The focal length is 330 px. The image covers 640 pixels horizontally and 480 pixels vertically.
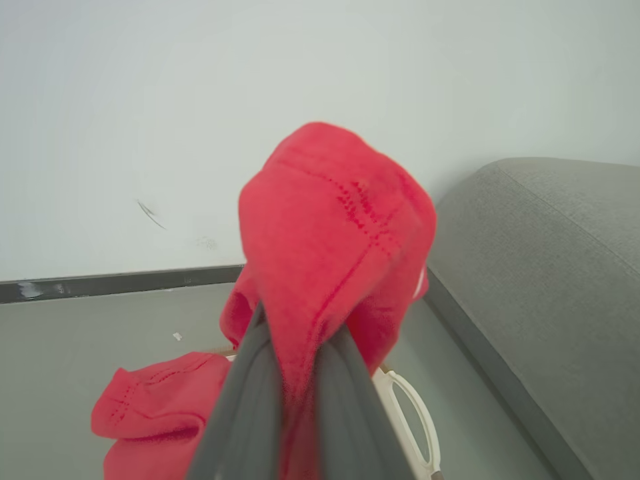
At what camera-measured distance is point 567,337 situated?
44.3 centimetres

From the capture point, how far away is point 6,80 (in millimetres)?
321

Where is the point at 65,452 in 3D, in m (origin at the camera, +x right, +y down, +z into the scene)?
(-0.316, 0.266, 0.383)

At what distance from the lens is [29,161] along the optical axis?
0.385 m

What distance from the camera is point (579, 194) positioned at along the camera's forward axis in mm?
479

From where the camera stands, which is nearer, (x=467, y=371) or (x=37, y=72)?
(x=37, y=72)

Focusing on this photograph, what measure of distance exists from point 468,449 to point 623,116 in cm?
73.7

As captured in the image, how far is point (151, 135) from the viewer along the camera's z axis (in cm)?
41.6

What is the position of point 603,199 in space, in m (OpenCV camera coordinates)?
(0.402, -0.057, 0.471)

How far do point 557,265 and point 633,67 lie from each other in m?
0.473

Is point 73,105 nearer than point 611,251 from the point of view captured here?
Yes

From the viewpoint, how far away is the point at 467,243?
22.78 inches

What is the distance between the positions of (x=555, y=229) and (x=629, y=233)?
0.080 meters

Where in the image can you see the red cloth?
[336, 227]

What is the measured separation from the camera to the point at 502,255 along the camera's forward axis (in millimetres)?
520

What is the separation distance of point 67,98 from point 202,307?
384 millimetres

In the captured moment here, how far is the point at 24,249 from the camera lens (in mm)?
458

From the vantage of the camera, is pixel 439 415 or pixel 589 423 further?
pixel 439 415
